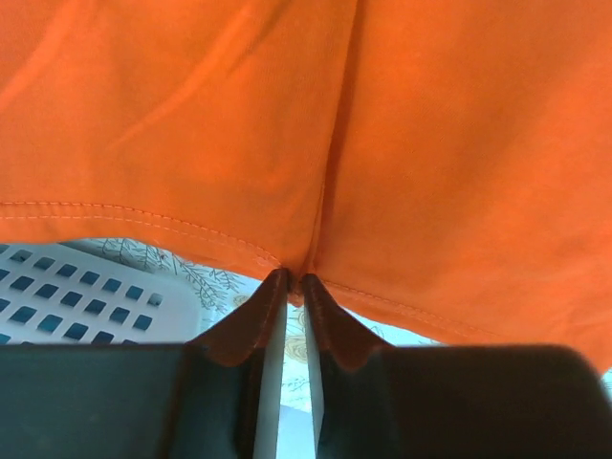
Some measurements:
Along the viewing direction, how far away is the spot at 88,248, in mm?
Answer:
185 millimetres
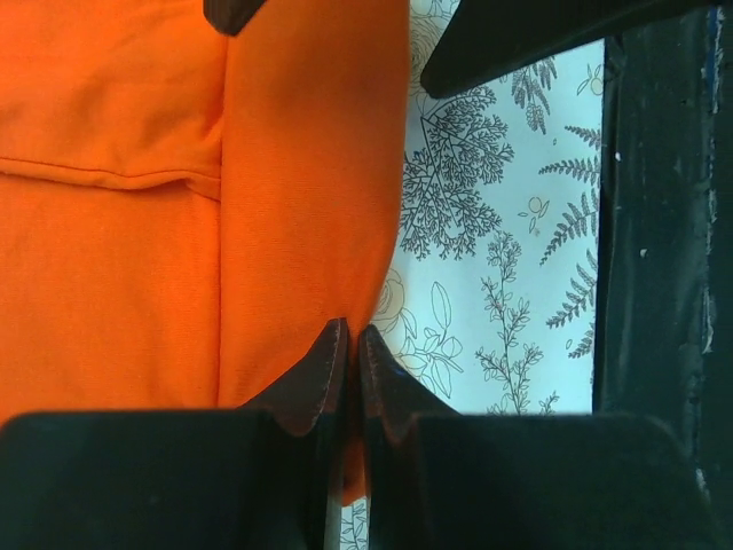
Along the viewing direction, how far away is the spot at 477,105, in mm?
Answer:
202 millimetres
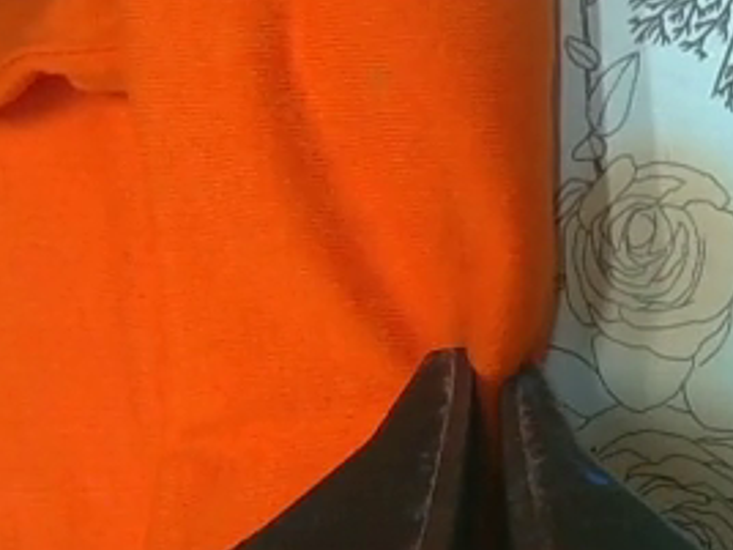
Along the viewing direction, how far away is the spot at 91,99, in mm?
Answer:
181 millimetres
